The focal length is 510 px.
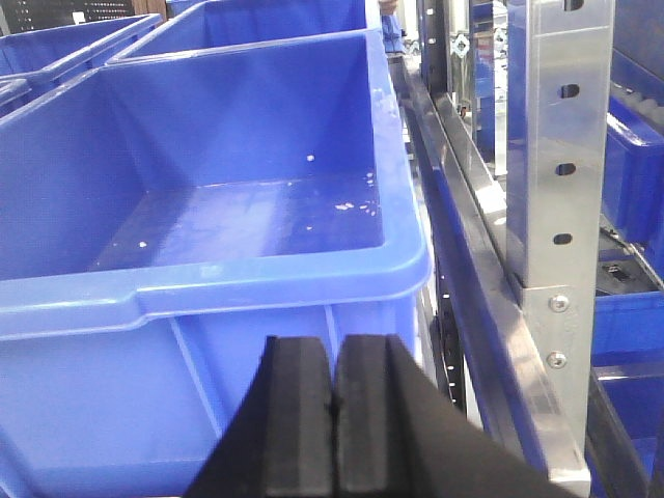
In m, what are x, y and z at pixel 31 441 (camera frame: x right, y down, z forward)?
(-0.162, 0.115, 0.279)

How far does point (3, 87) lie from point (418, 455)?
661 mm

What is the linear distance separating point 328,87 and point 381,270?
0.454 metres

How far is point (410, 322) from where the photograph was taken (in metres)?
0.225

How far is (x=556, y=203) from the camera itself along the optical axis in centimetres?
33.8

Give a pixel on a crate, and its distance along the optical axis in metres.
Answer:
(208, 275), 0.204 metres

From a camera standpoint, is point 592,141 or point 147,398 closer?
point 147,398

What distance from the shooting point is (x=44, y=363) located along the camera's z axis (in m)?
0.242

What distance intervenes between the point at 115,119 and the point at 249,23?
1.627 ft

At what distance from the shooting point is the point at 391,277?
0.196 metres

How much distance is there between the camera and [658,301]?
1.023 meters

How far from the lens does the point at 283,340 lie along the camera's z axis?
104 millimetres

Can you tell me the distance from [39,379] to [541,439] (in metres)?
0.262

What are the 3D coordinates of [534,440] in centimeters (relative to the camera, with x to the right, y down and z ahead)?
(11.4, 11.8, 29.1)

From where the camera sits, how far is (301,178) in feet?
2.171

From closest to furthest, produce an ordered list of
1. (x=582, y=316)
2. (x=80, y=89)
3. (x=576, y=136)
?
(x=576, y=136) < (x=582, y=316) < (x=80, y=89)

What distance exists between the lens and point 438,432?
0.252ft

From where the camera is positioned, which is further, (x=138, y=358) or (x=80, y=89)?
(x=80, y=89)
